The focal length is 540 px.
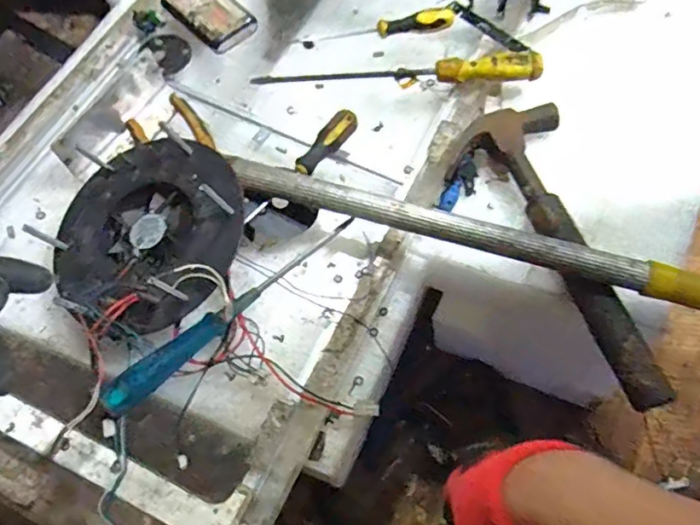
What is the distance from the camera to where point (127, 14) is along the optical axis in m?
0.612

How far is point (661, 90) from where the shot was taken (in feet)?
1.822

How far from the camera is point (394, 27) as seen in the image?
1.908ft

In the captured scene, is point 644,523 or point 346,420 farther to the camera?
point 346,420

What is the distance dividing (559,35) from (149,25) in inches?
17.90

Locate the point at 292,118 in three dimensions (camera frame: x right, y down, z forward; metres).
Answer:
(-0.058, -0.148, 0.553)

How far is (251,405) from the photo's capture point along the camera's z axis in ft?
1.438

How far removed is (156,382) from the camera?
0.431m

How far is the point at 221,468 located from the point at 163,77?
0.383 metres

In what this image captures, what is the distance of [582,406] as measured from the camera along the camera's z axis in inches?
27.03

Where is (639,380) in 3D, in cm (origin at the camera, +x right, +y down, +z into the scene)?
(22.1, 9.0, 40.4)

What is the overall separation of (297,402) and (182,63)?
0.375m

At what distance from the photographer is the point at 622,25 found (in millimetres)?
595

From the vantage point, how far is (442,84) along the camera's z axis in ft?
1.861

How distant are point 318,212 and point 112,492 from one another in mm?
276

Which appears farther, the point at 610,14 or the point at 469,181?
the point at 610,14

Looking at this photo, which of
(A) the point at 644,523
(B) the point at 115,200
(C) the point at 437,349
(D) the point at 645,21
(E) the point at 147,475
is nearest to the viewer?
(A) the point at 644,523

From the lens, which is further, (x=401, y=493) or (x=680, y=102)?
(x=401, y=493)

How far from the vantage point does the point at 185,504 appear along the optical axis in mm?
407

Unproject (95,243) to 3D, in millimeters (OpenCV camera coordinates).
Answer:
(-217, -16, 468)

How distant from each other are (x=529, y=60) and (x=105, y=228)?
438mm

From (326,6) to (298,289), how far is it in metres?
0.372

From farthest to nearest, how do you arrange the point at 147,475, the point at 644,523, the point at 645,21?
1. the point at 645,21
2. the point at 147,475
3. the point at 644,523
